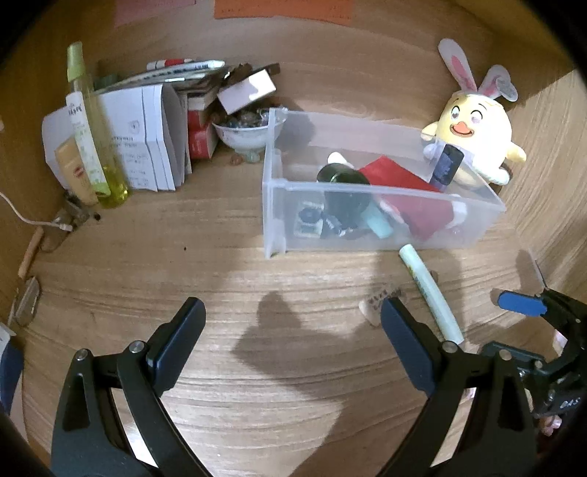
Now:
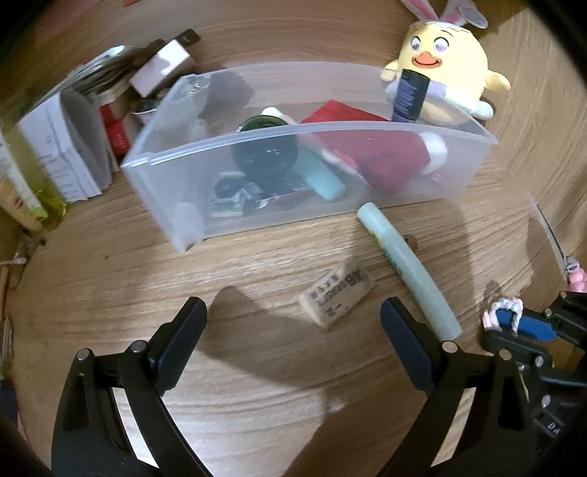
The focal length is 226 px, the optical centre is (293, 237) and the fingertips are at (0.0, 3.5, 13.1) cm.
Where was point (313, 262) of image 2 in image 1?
[368, 281]
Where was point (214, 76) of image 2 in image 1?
[292, 114]
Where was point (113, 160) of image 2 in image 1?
[188, 162]
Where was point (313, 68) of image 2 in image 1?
[371, 126]
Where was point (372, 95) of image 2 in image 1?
[413, 152]
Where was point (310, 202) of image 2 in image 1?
[367, 237]
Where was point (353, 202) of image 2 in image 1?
[396, 242]
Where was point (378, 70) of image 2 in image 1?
[420, 132]
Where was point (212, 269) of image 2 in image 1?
[293, 275]
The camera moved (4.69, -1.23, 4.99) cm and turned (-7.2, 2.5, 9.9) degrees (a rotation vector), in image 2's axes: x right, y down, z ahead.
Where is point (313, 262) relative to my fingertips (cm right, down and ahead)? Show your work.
Same point in image 1: (368, 281)
Lens distortion: too large to triangulate
Estimated depth ≈ 14.0 cm
Right of the camera = (x − centre x) × depth / focal length = (313 − 293) × 14.0 / 226 = 1.2 cm
Down from the camera = (y − centre y) × depth / focal length = (262 − 237) × 14.0 / 226 = 1.5 cm
From the fingertips = (right, down, depth) − fingertips = (1.2, 1.5, 14.0) − (0.0, 3.5, 13.1) = (1.2, -2.0, 0.9) cm
Between the fingers? maybe
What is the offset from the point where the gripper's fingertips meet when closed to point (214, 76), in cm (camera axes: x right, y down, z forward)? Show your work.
Same point in image 1: (292, 114)
Lens distortion: too large to triangulate
Estimated depth ≈ 17.4 cm
Right of the camera ≈ -7.9 cm
Down from the camera ≈ -16.2 cm
From the fingertips = (right, down, depth) − fingertips = (-7.9, -16.2, 17.4) − (0.0, 3.5, 13.1) = (-7.9, -19.7, 4.3) cm
Between the fingers? no
